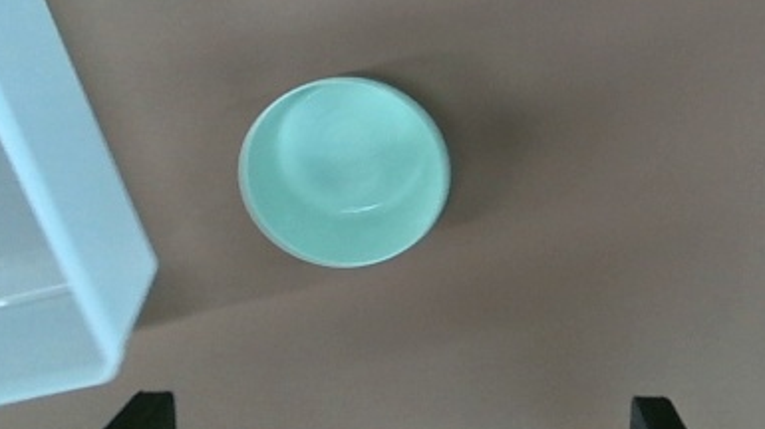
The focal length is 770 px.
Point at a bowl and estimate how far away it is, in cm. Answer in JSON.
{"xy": [344, 159], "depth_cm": 49.6}
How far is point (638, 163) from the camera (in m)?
0.506
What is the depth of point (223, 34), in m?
0.467
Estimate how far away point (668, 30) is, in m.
0.475
